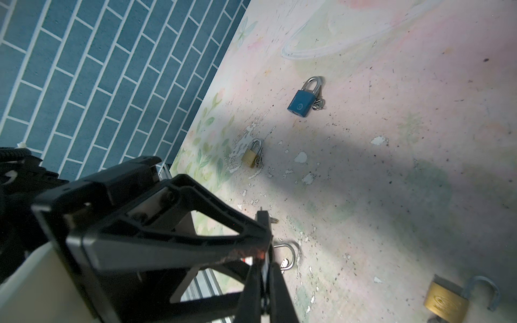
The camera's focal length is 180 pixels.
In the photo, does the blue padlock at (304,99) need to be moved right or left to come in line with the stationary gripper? left
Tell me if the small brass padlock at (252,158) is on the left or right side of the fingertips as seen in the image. left
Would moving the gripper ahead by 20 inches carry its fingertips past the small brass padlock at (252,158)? yes
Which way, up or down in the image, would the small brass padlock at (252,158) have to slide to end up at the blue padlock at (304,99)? up
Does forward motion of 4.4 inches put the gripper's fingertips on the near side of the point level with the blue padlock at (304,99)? yes
